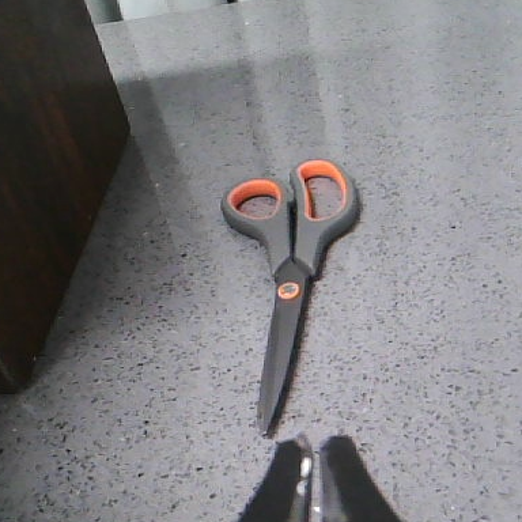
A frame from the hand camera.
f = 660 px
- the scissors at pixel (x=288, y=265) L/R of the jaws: left
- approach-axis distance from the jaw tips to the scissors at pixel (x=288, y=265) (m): 0.225
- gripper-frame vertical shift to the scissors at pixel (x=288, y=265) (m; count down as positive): 0.029
